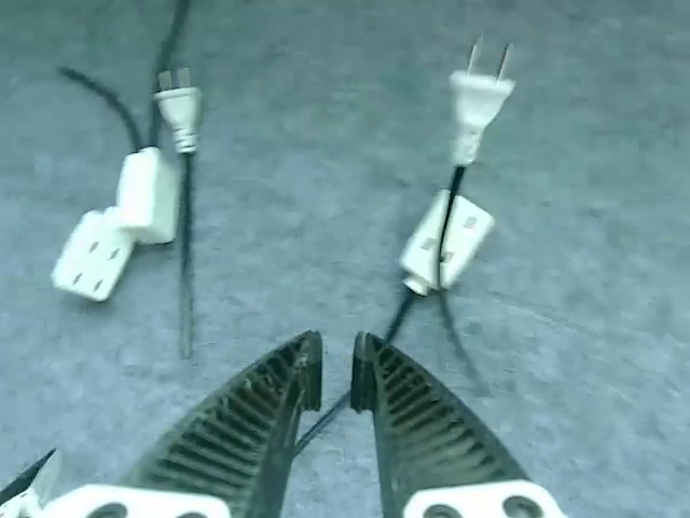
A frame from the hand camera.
<question>How much is the distance from point column 304, row 219 to point column 110, row 481?
1. 0.76 metres
2. 0.39 metres
3. 1.49 metres
4. 0.20 metres</question>
<answer>4</answer>
<question>Say which is nearer to the lens: point column 613, row 469 or point column 177, row 377.
1. point column 613, row 469
2. point column 177, row 377</question>
<answer>1</answer>
<question>Give me the depth of point column 102, row 426.
1. 0.51 metres
2. 0.30 metres
3. 0.18 metres</question>
<answer>2</answer>
<question>How much distance separates the camera from point column 276, row 425?
1. 0.19 metres
2. 0.10 metres
3. 0.36 metres</question>
<answer>2</answer>
<question>Camera distance of point column 173, row 376?
1. 0.29 metres
2. 0.15 metres</question>
<answer>1</answer>
<question>Under 0.5 metres from the camera, point column 304, row 219?
1. Yes
2. No</question>
<answer>1</answer>
<question>In this image, is point column 110, row 481 over 0.2 metres away from the camera?
1. No
2. Yes</question>
<answer>2</answer>
